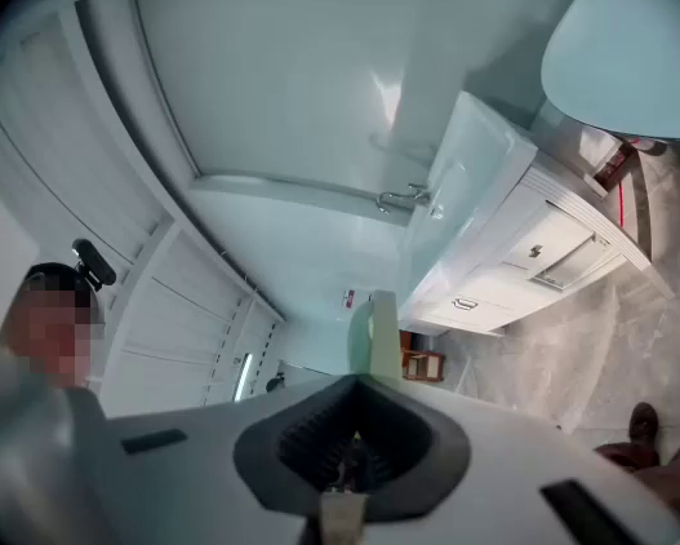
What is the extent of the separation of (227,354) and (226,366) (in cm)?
23.6

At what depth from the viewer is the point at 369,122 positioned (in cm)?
79.2

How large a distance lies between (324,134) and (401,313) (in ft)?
3.473

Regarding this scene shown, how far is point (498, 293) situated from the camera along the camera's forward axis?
63.7cm

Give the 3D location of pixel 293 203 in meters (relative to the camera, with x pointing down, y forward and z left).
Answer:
(-0.451, 1.227, 0.306)

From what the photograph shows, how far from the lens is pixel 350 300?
2.041 meters

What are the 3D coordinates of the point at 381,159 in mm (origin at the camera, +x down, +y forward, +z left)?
(-607, 945, -212)

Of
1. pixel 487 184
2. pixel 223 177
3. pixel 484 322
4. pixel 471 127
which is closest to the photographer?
pixel 487 184

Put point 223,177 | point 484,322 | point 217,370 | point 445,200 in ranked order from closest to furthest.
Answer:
point 445,200 < point 484,322 < point 223,177 < point 217,370

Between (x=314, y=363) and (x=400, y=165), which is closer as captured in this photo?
(x=400, y=165)

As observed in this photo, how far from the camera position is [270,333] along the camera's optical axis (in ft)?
13.545

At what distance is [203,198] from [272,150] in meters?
0.820

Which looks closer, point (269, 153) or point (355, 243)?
point (269, 153)

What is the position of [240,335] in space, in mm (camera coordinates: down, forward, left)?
(1080, 3143, 1758)

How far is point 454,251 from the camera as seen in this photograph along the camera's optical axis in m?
0.516

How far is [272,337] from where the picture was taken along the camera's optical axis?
4.102m

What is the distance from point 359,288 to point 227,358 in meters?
2.742

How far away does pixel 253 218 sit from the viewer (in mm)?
1500

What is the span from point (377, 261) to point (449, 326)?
2.406 feet

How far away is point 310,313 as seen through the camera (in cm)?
355.0

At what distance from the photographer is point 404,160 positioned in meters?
0.906

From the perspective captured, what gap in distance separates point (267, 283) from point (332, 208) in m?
1.962
